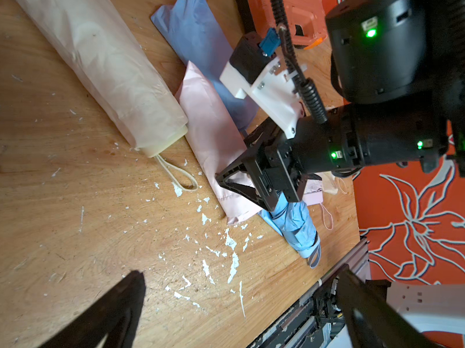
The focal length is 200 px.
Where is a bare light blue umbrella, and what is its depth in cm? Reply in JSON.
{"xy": [293, 223], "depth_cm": 32.0}
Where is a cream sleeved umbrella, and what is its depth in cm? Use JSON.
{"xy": [109, 70], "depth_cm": 15.9}
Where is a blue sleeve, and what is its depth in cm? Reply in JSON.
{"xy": [199, 45], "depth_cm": 23.4}
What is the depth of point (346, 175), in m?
0.186
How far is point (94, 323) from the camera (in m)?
0.065
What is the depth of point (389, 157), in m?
0.146
